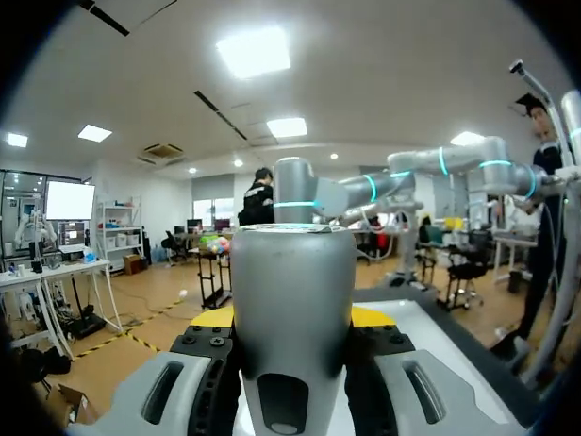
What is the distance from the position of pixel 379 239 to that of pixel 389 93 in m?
3.19

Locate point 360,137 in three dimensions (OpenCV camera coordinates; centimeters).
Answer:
(135.6, -157.9, 350.3)

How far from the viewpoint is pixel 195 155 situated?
398.1cm

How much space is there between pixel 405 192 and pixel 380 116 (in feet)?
8.74

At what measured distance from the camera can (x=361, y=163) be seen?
191.44 inches

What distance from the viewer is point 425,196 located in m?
4.56

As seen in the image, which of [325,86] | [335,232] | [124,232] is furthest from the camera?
[124,232]

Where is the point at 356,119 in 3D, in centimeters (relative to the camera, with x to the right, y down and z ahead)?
(107.1, -161.6, 285.3)

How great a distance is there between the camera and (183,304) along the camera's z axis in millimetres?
2159

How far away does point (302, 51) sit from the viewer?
1448 millimetres

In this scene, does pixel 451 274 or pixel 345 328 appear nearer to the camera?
pixel 345 328

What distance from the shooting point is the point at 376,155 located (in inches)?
167.99

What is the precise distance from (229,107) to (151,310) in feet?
9.39

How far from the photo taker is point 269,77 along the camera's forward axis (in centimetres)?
186.9

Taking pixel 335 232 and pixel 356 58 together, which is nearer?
pixel 335 232

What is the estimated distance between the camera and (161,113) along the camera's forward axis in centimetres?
214.3

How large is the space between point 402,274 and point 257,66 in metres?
2.82

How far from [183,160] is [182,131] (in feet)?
5.01

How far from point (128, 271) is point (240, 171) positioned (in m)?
3.77

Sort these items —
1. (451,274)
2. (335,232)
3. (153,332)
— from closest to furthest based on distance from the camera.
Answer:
1. (335,232)
2. (153,332)
3. (451,274)

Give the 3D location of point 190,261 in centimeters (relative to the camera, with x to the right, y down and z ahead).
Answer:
(-260.3, 113.1, 467.9)

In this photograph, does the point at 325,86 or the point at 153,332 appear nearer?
the point at 153,332

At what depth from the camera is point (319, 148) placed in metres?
4.03
